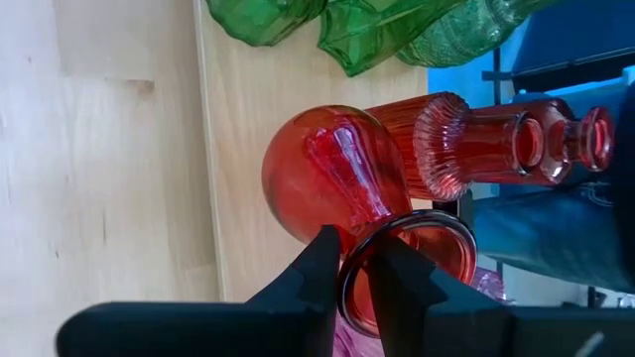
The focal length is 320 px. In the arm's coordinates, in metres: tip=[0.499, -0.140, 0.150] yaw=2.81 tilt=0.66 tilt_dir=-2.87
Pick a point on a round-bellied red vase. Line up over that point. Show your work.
Round-bellied red vase: pixel (317, 174)
Spot straight below the gripper: (243, 213)
Offset right in the image ≈ -0.007 m (as if seen from straight overhead; perspective puts the point's pixel right of the landing spot)
Offset up in the image ≈ 0.022 m
Image right, in the arm's axes = (cos(yaw), sin(yaw)) = (cos(2.81), sin(2.81)) = (-0.946, 0.326)
Image up, in the arm's axes = (-sin(yaw), cos(yaw)) = (-0.326, -0.946)
Move = offset right · image right + offset up · image up = -0.007 · (-0.946, 0.326) + 0.022 · (-0.326, -0.946) = (-0.001, -0.023) m
Target = tip + move = (0.499, -0.140) + (-0.001, -0.023) = (0.498, -0.163) m
Length of the move = √((-0.001)² + (-0.023)²) = 0.023 m
Already lined up (within 0.02 m)? 0.023 ≥ 0.02, so no
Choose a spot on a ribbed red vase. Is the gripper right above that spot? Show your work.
Ribbed red vase: pixel (436, 144)
Spot straight below the gripper: (243, 213)
Offset right in the image ≈ 0.067 m
Offset up in the image ≈ 0.038 m
Image right, in the arm's axes = (cos(yaw), sin(yaw)) = (cos(2.81), sin(2.81)) = (-0.946, 0.326)
Image up, in the arm's axes = (-sin(yaw), cos(yaw)) = (-0.326, -0.946)
Move = offset right · image right + offset up · image up = 0.067 · (-0.946, 0.326) + 0.038 · (-0.326, -0.946) = (-0.076, -0.014) m
Target = tip + move = (0.499, -0.140) + (-0.076, -0.014) = (0.423, -0.154) m
Length of the move = √((-0.076)² + (-0.014)²) = 0.077 m
Lined up (within 0.02 m)? 0.077 ≥ 0.02, so no
